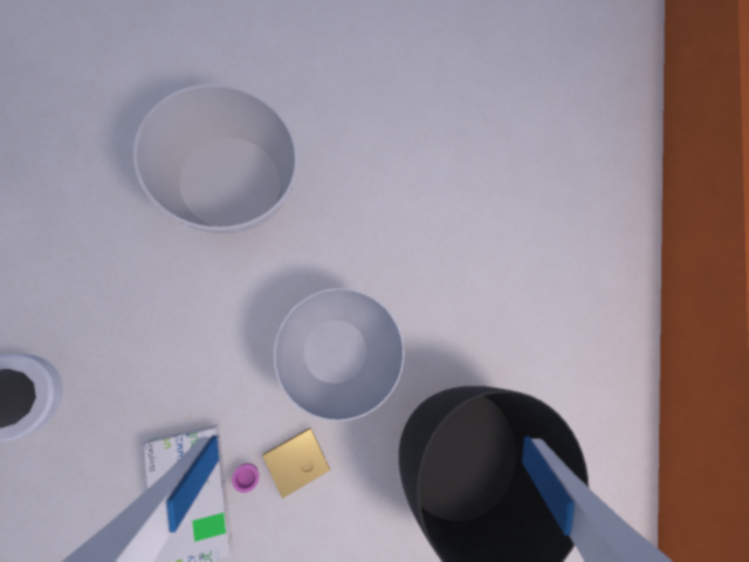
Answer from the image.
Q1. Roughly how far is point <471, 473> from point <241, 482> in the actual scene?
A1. 28.7 cm

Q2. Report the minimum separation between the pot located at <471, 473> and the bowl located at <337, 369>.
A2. 4.6 cm

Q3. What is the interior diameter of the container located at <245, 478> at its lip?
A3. 2.2 cm

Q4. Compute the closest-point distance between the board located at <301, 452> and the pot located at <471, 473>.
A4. 8.3 cm

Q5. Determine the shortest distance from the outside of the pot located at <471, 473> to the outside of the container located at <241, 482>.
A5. 16.4 cm

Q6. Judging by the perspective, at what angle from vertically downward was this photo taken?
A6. 14°

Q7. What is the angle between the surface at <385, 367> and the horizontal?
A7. 65°

